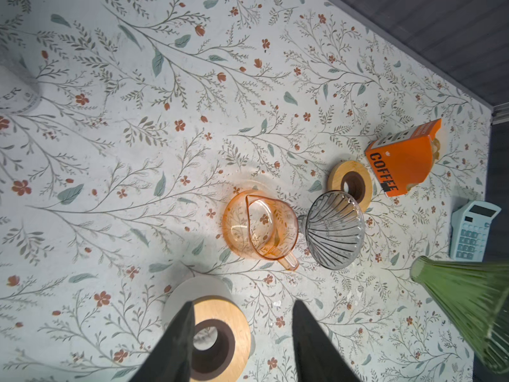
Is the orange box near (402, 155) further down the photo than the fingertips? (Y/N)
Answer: N
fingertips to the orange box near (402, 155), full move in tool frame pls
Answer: right by 299mm / down by 34mm / forward by 315mm
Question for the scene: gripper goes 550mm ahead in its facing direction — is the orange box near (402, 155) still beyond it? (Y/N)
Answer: N
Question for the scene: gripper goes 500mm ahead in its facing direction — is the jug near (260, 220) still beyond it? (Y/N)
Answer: N
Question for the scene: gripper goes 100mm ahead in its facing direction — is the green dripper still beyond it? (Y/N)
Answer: N
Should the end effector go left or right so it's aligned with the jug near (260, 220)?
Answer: right
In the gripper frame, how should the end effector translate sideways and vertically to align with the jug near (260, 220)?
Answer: right by 34mm / down by 119mm
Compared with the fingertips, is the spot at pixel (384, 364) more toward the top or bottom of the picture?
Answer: bottom
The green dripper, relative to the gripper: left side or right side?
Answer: right
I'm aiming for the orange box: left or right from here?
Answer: right
